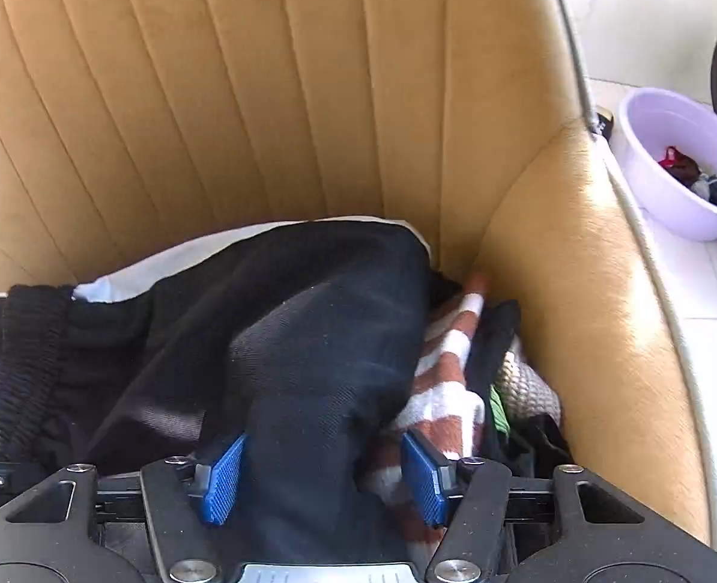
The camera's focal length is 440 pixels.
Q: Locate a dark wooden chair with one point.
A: No dark wooden chair in view.
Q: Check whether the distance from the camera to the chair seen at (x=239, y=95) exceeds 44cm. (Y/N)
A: N.
